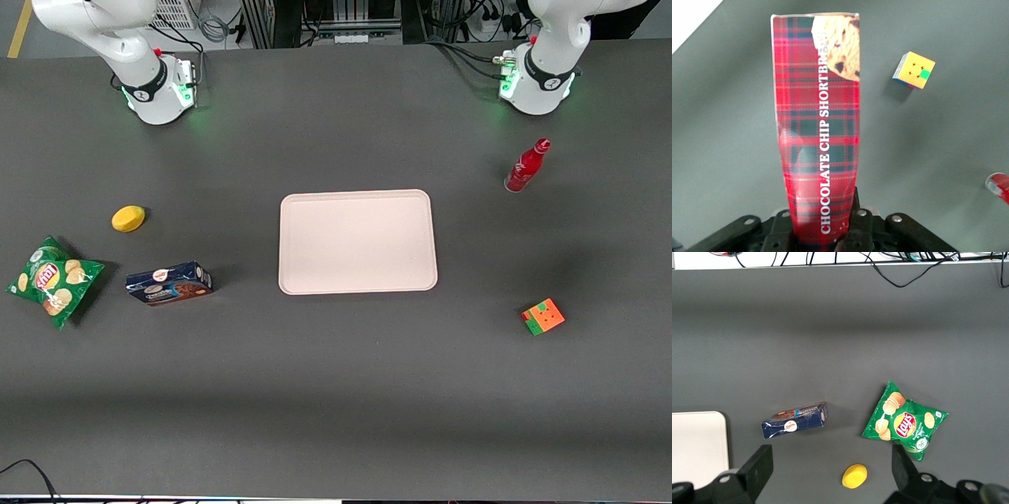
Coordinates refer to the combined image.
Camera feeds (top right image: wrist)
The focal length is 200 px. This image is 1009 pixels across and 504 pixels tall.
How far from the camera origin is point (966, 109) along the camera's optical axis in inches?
18.23

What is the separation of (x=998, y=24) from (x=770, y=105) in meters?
0.52

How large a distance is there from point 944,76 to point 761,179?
498 millimetres

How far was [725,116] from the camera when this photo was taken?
0.48m

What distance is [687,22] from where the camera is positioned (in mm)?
441

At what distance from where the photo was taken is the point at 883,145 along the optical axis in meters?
0.48

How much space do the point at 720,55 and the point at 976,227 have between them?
0.75 m

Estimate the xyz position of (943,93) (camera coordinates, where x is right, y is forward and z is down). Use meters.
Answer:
(0.228, 0.457, -0.080)

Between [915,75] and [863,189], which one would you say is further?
[863,189]

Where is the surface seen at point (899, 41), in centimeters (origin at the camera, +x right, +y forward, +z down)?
(12.4, 43.7, -18.9)

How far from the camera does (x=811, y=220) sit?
0.335 feet

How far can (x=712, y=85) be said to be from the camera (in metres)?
0.47

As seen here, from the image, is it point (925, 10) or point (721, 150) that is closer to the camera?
point (925, 10)

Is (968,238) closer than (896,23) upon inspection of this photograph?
No

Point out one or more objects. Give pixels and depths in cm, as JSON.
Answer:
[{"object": "red cookie box", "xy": [820, 131], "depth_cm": 10.2}]

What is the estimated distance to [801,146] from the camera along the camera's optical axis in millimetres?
103

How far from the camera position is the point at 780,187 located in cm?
51.5

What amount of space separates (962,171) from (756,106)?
51.6cm
